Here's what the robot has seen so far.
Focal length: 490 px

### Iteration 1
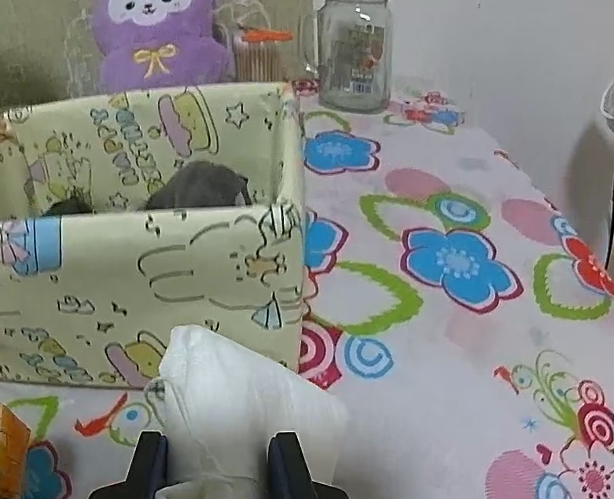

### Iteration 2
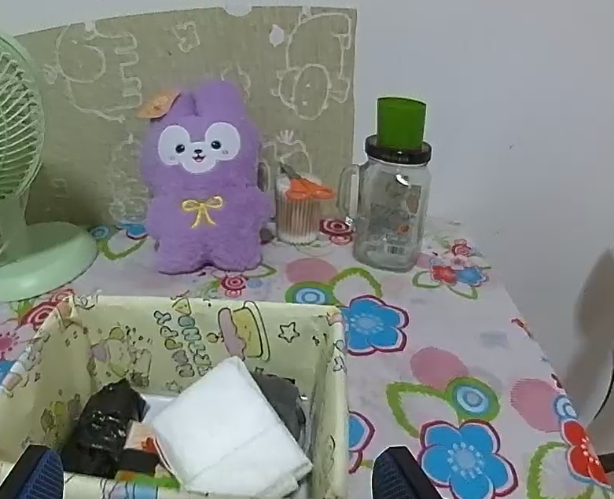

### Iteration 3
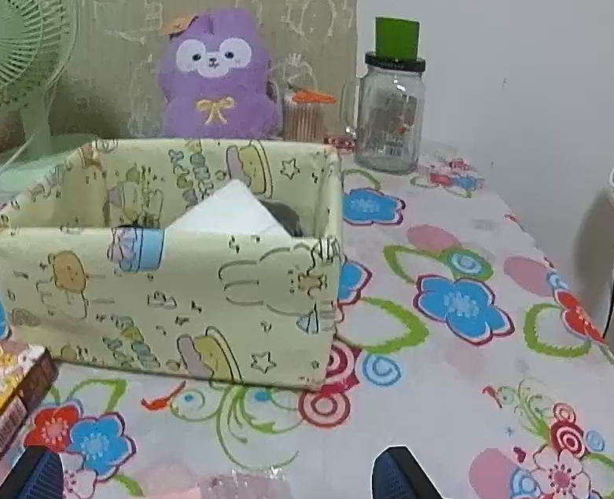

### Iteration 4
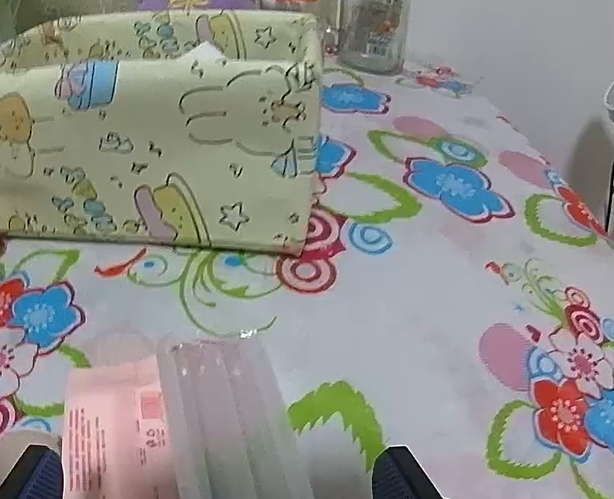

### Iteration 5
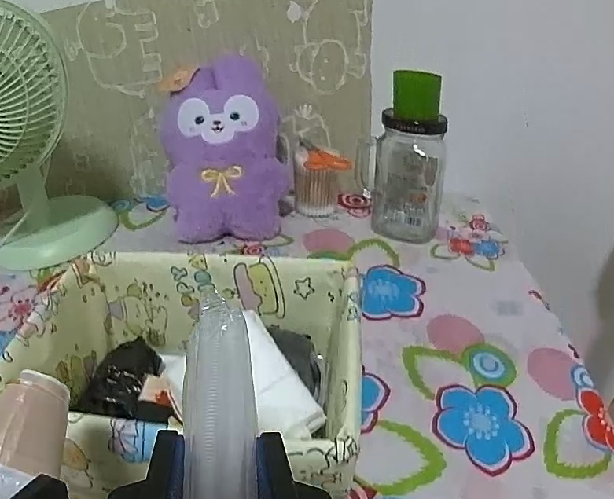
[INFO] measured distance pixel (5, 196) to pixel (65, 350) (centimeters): 48.4
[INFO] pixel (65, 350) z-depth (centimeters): 28.3
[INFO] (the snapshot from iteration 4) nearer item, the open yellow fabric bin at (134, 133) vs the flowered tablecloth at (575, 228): open yellow fabric bin
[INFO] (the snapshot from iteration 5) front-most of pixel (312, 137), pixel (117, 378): pixel (117, 378)
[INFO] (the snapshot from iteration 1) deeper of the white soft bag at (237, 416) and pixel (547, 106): pixel (547, 106)
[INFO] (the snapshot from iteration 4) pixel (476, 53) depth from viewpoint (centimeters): 65.7
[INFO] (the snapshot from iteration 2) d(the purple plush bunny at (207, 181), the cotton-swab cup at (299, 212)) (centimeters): 12.1
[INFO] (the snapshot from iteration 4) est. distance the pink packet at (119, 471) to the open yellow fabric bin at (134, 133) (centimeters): 13.9
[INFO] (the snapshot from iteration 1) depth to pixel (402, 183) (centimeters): 38.0
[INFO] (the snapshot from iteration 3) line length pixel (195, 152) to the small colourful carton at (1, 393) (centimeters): 21.8
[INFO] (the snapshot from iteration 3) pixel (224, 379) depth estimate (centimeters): 27.3
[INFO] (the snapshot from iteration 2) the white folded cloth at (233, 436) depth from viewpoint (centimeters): 25.3
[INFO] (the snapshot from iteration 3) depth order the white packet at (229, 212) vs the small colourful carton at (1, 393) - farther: white packet
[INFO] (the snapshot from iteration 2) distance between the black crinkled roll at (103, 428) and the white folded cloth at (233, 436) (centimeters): 10.1
